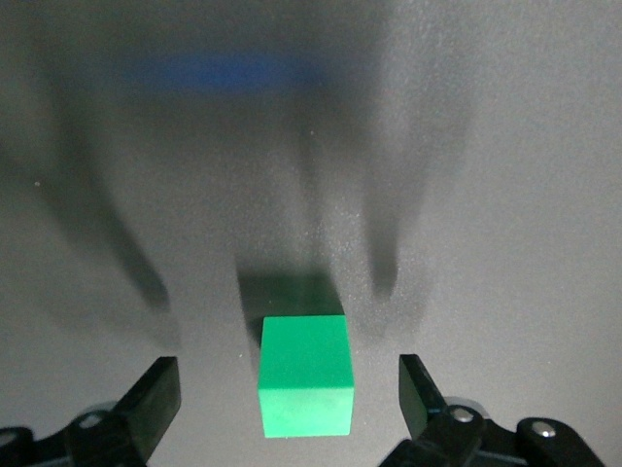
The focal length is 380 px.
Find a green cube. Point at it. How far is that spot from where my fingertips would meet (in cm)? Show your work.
Where the fingertips would meet: pixel (290, 380), depth ≈ 16.4 cm
Green cube: pixel (305, 388), depth ≈ 13.2 cm
Ahead = object depth − fingertip depth = 13.2 − 16.4 = -3.2 cm
Right of the fingertips ≈ 0.7 cm
Down from the fingertips ≈ -0.9 cm
Straight-line distance = √(ahead² + right² + down²) = √((-3.2)² + 0.7² + (-0.9)²) = 3.4 cm
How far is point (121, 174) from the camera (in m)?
0.114
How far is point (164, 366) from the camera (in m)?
0.140
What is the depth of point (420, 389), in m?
0.121
